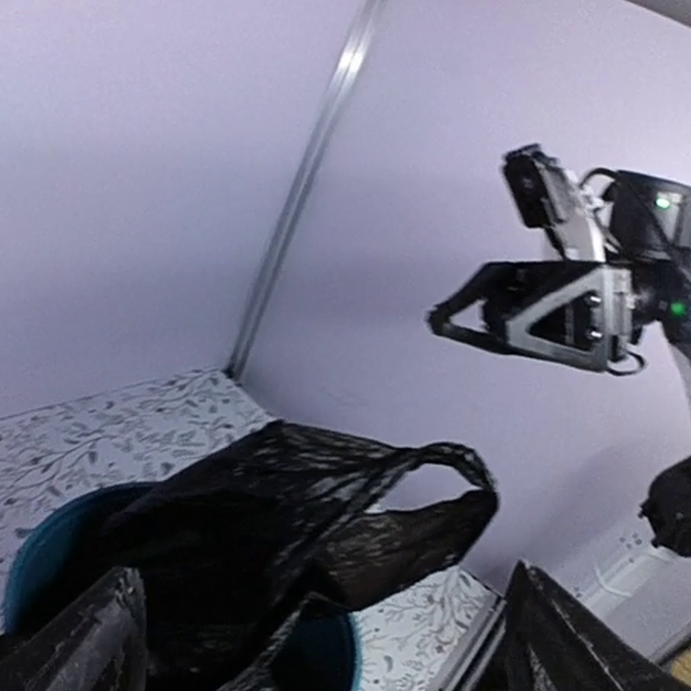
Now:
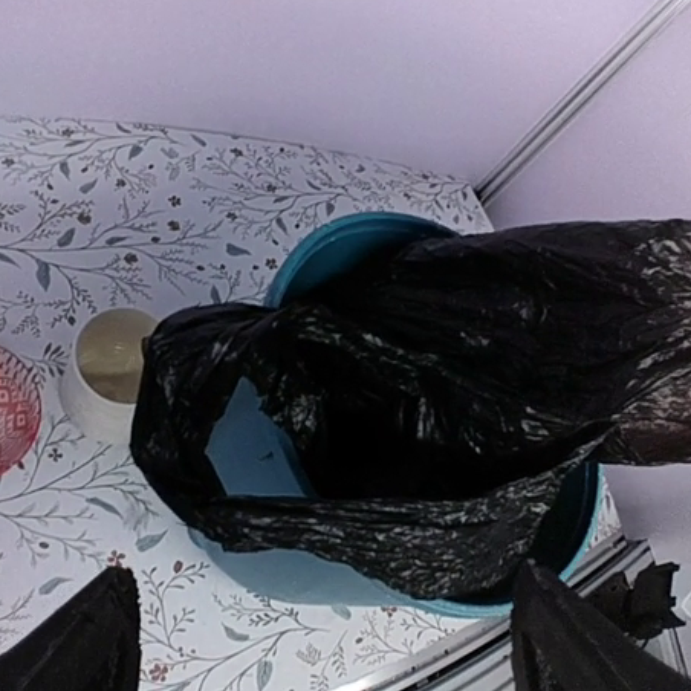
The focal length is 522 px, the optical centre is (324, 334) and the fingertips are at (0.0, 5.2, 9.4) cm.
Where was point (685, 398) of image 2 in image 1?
[390, 531]
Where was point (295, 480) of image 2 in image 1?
out of view
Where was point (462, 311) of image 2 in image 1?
[157, 558]
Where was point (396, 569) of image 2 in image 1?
out of view
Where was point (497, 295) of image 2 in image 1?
[172, 539]
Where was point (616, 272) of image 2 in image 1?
[230, 495]
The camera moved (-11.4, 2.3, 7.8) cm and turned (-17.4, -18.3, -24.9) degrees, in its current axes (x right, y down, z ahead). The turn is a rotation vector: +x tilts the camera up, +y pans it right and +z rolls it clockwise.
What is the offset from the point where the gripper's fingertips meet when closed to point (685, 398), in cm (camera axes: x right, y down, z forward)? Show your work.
Same point in image 1: (390, 531)
Lens distortion: too large to triangulate
Estimated depth ≈ 24.6 cm
Right of the camera ≈ 20.5 cm
Down from the camera ≈ 3.6 cm
From the fingertips = (right, down, depth) - fingertips = (20.5, 3.6, 24.6) - (0.0, 5.2, 9.4) = (20.5, -1.6, 15.2) cm
Between the fingers? no
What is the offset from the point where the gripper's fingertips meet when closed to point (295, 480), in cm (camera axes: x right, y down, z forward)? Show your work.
Same point in image 1: out of view, so can't triangulate
Estimated depth ≈ 20.8 cm
Right of the camera ≈ -1.2 cm
Down from the camera ≈ 6.0 cm
From the fingertips = (right, down, depth) - fingertips = (-1.2, 6.0, 20.8) - (0.0, 5.2, 9.4) = (-1.2, 0.8, 11.4) cm
Between the fingers? no
